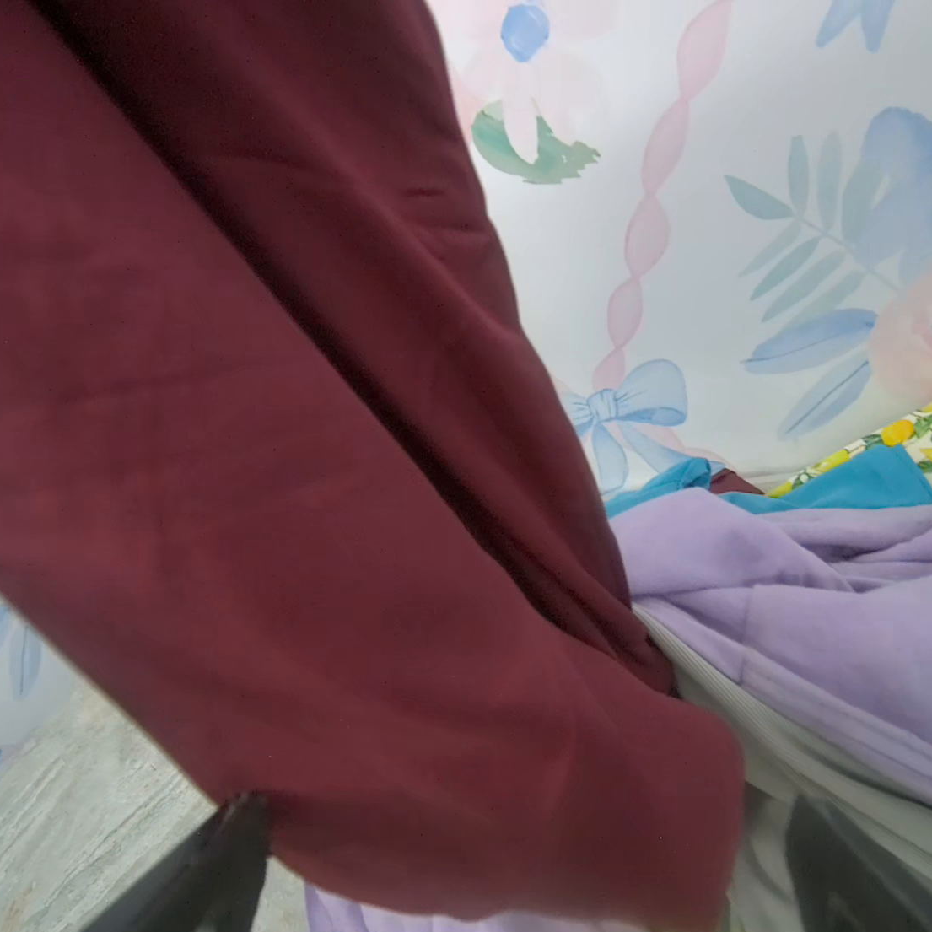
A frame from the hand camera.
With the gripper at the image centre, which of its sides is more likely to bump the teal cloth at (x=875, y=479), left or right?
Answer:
right
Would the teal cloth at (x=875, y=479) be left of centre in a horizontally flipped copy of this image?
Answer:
yes
